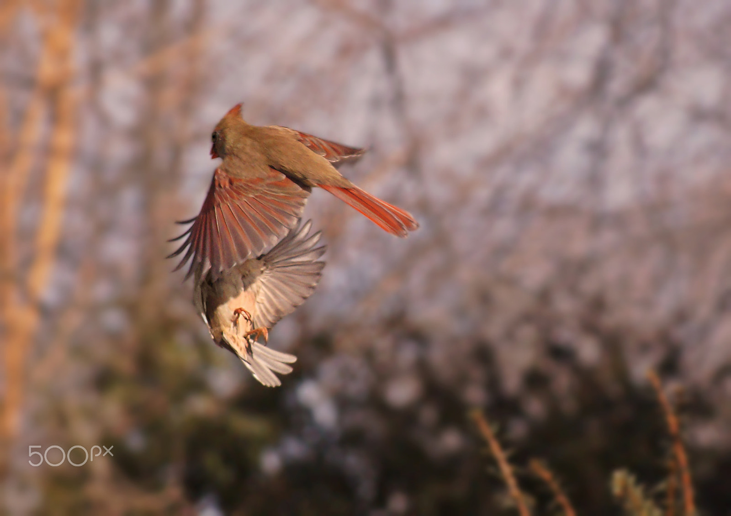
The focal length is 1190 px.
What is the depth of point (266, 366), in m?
0.999
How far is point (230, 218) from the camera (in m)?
1.039
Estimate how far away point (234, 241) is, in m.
1.006
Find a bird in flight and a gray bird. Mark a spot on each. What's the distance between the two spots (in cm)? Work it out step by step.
Bird in flight: at (270, 193), depth ≈ 106.1 cm
Gray bird: at (260, 300), depth ≈ 111.6 cm
Gap in the image plane ≈ 9.7 cm
Depth gap = 111.6 - 106.1 = 5.5 cm
Distance = √(gap in the image plane² + depth gap²) = √(9.7² + 5.5²) = 11.2 cm
